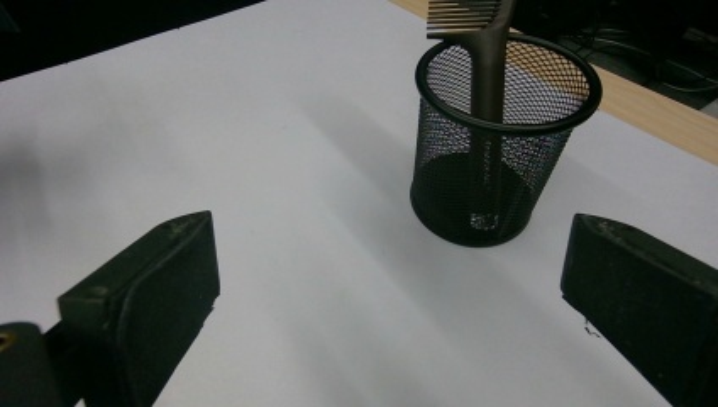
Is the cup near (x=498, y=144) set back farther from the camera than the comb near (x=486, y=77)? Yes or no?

No.

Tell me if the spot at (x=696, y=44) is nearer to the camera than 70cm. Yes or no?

No.

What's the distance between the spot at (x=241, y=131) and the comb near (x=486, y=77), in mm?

About 212mm.

